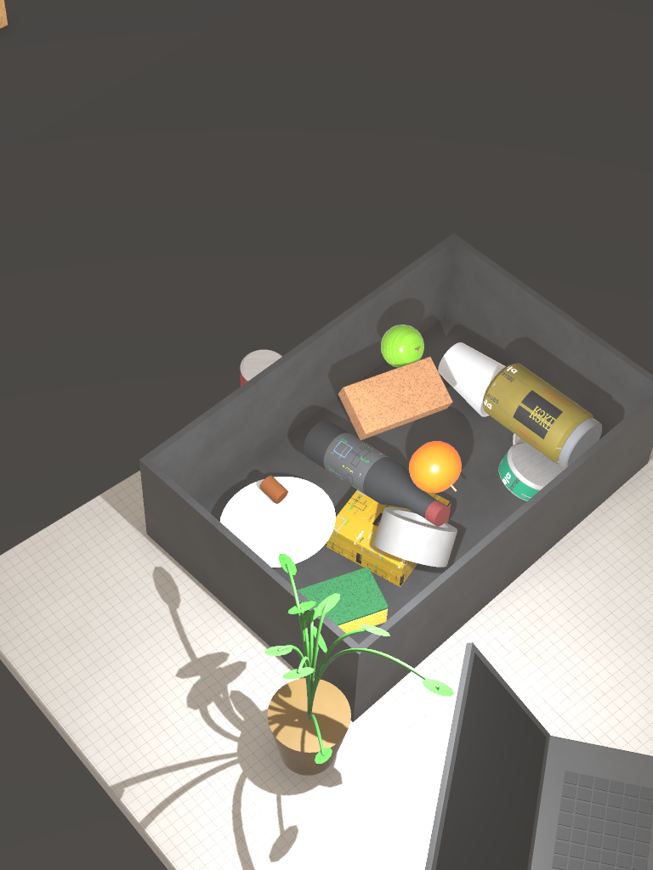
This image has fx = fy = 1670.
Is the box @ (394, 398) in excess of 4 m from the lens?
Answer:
no
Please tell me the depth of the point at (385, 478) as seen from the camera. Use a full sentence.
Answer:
Seen from the camera, the point at (385, 478) lies at a depth of 2.21 m.
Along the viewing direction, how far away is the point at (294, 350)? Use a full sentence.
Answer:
The z-distance from the camera to the point at (294, 350) is 2.28 m.
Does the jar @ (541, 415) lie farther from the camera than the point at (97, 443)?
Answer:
no
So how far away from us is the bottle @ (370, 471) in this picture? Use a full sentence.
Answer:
The scene depth at the bottle @ (370, 471) is 2.22 m.
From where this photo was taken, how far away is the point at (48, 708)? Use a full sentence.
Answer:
Seen from the camera, the point at (48, 708) lies at a depth of 2.12 m.
